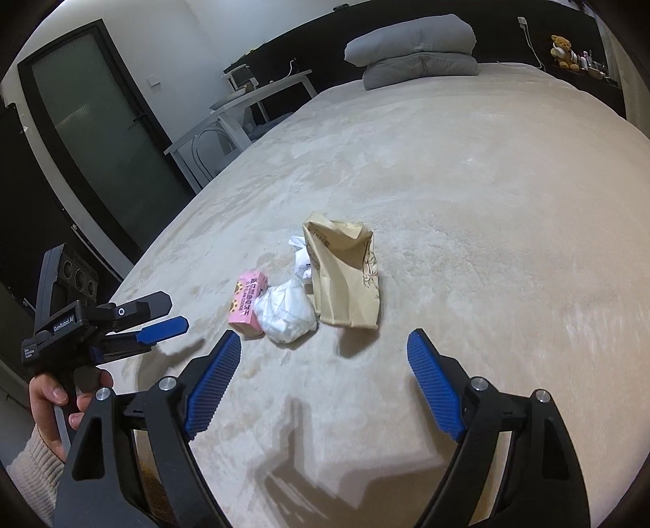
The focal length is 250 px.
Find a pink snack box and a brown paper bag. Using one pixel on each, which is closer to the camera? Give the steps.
Pink snack box: pixel (251, 283), depth ≈ 25.1 cm
Brown paper bag: pixel (339, 248), depth ≈ 18.1 cm
Compare the depths: 18.1 < 25.1
Closer to the camera: brown paper bag
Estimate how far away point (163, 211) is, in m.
1.282
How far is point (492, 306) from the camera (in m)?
0.152
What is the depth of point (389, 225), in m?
0.255
